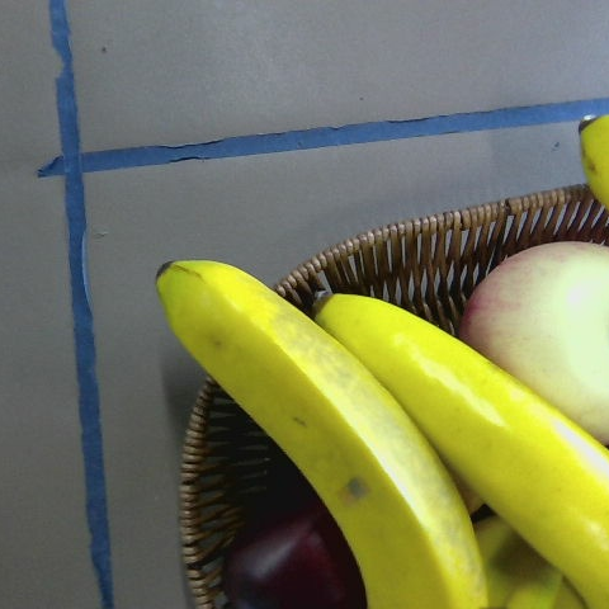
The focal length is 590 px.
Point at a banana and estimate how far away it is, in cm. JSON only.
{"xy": [390, 494], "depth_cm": 18.4}
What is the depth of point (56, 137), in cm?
29.4
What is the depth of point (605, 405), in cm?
20.9
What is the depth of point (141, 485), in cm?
28.2
